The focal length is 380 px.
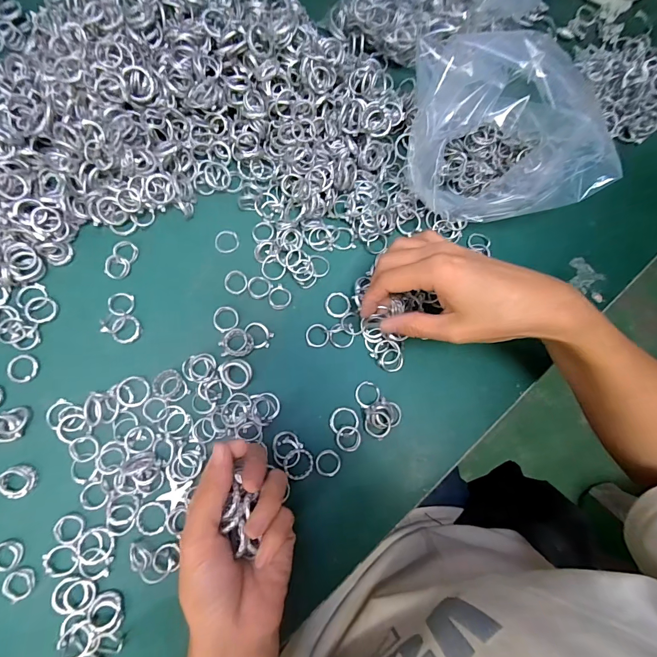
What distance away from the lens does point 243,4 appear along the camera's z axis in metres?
0.335

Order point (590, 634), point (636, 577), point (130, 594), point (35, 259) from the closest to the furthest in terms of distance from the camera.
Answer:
point (590, 634) → point (636, 577) → point (130, 594) → point (35, 259)

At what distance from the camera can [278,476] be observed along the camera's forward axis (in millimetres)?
247

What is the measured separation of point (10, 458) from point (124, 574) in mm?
125

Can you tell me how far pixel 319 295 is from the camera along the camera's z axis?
33.3 cm

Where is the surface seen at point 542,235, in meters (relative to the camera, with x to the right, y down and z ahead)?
(0.209, -0.091, 0.371)

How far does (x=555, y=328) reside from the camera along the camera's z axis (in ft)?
0.774

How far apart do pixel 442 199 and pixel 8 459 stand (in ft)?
1.381

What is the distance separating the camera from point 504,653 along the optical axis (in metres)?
0.185

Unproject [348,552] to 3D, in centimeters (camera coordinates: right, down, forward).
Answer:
(1.6, 17.7, 29.8)

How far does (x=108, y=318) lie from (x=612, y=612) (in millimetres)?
379

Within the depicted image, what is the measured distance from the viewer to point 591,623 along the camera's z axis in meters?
0.186

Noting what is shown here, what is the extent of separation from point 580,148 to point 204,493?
1.282 feet

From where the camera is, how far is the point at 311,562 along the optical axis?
0.301 meters

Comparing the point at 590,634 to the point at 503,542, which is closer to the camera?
the point at 590,634

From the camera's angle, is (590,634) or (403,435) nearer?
(590,634)

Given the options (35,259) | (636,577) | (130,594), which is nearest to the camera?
(636,577)

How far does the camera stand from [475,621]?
0.675 feet

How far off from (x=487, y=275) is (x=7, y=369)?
1.203 ft

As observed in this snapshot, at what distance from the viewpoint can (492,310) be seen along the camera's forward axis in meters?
0.235

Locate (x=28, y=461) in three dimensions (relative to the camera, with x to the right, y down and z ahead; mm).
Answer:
(-232, 103, 293)

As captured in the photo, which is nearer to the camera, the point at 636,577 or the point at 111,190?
the point at 636,577

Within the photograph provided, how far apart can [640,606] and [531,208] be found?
28.0 cm
